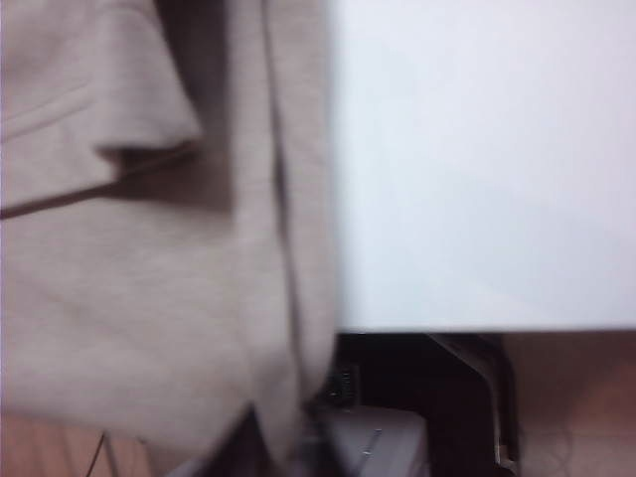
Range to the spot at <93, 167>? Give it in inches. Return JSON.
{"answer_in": 4.8}
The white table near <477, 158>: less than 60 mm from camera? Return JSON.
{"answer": false}
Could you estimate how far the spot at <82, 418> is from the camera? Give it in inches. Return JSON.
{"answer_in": 4.9}
